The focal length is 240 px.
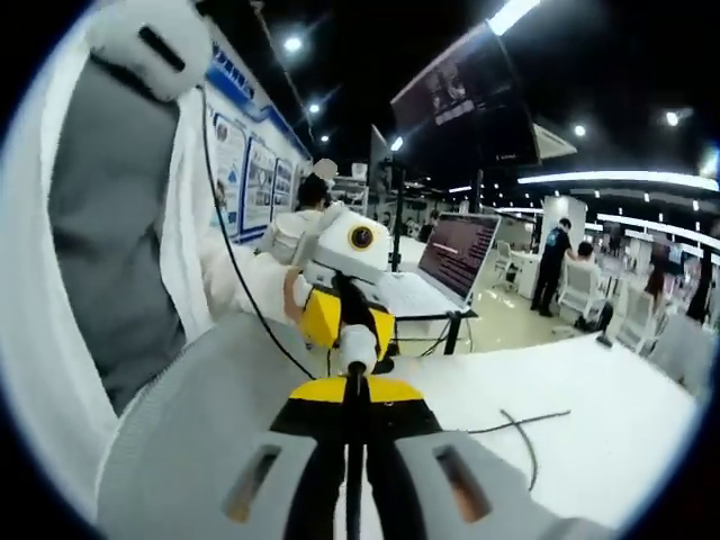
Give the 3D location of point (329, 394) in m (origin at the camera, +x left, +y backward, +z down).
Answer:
(0.013, -0.090, 0.051)

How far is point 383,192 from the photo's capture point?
4.868ft

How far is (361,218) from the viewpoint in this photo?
0.805 feet

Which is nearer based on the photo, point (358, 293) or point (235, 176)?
point (358, 293)

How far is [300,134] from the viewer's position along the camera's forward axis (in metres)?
3.761

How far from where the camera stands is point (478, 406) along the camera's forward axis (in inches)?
15.53

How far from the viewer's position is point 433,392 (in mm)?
456

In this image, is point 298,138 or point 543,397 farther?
point 298,138

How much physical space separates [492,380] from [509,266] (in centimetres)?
417.6

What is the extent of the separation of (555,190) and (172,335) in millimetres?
6418

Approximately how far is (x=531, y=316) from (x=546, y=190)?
11.803ft

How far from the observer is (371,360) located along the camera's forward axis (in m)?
0.120

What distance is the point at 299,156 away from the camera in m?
4.044

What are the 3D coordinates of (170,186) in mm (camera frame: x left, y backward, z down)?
(200, -179, -91)

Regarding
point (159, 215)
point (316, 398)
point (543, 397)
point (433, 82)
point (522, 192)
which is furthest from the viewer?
point (522, 192)

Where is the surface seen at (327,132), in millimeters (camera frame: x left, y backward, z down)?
(634, -4101, -2788)

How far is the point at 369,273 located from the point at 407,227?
15.175 feet

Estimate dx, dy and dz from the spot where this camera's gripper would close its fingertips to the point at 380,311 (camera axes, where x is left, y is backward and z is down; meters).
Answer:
(-0.013, -0.062, -0.031)

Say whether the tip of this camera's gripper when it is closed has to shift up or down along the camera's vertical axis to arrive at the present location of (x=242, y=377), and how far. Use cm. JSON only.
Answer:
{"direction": "down", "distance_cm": 6.0}

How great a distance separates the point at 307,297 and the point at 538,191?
621.8cm

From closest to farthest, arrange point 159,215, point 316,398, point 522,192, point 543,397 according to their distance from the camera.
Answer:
point 316,398 → point 159,215 → point 543,397 → point 522,192

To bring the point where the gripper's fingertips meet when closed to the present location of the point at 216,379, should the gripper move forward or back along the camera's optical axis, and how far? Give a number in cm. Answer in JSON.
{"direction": "forward", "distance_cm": 7.0}

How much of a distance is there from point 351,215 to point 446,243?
56.0 centimetres

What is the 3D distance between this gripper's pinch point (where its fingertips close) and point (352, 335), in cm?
2.8

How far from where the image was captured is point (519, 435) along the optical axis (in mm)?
288

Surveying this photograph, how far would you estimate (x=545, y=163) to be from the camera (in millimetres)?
3142

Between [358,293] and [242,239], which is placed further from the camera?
[242,239]
